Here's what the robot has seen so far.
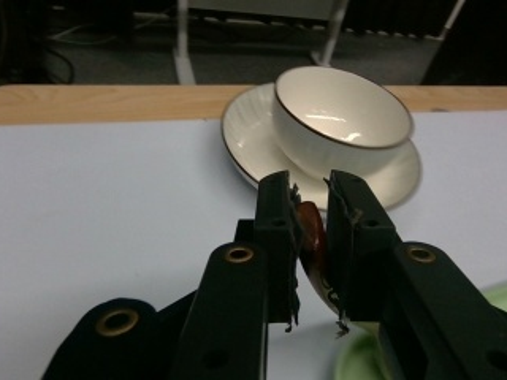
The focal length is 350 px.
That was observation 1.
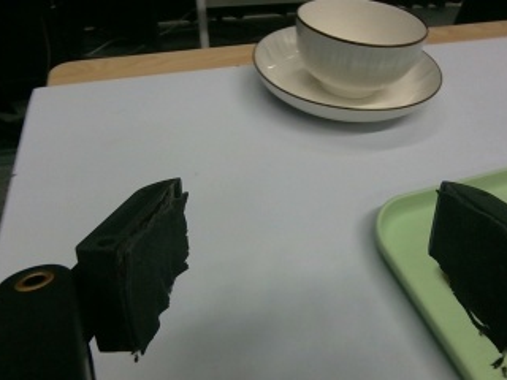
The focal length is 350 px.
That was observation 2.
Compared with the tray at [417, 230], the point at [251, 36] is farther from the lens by 1686 mm.
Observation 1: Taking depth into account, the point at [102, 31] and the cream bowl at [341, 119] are 1735 mm apart.
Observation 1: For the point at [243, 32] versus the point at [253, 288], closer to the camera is the point at [253, 288].
